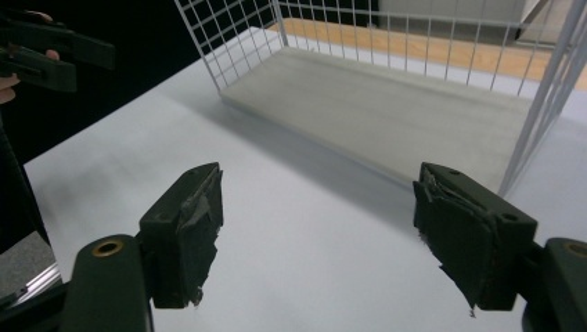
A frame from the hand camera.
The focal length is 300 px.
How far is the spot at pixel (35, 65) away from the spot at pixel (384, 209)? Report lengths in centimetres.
31.9 centimetres.

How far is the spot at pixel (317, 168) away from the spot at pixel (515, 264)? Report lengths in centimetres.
26.3 centimetres.

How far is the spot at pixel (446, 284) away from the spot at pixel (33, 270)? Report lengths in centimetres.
159.4 centimetres.

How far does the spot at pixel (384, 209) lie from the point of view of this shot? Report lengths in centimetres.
27.3 centimetres.

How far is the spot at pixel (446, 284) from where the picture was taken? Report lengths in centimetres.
21.8 centimetres.

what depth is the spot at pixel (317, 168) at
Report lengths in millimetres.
329 millimetres.

